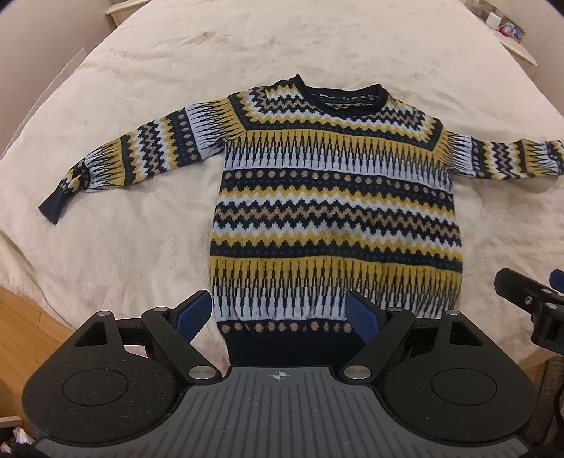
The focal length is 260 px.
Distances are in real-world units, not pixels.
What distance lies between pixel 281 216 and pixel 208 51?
500 millimetres

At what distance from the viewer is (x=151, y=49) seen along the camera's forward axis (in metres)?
0.539

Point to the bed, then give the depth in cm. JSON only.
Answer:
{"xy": [247, 53], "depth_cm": 51.3}

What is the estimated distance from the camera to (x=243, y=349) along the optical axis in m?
0.321

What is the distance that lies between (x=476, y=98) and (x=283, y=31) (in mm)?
537

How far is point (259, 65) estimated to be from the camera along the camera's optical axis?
494mm

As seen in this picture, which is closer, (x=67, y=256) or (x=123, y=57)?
(x=67, y=256)

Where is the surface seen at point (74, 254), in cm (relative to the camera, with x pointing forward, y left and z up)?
(35.0, 35.5, -2.9)

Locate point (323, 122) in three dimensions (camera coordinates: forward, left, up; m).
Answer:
(0.433, -0.078, 0.207)

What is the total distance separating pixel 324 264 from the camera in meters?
0.349

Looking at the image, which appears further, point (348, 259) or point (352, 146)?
point (352, 146)

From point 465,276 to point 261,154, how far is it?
1.248ft

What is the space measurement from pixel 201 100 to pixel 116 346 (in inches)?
20.24

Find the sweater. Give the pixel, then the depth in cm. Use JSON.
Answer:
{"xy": [335, 215], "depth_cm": 35.8}

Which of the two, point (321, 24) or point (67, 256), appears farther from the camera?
point (321, 24)

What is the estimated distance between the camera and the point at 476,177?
1.223 ft

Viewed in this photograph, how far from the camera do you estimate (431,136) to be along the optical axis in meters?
0.415

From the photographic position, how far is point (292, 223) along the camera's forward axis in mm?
364

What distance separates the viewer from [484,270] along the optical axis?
32.5 centimetres
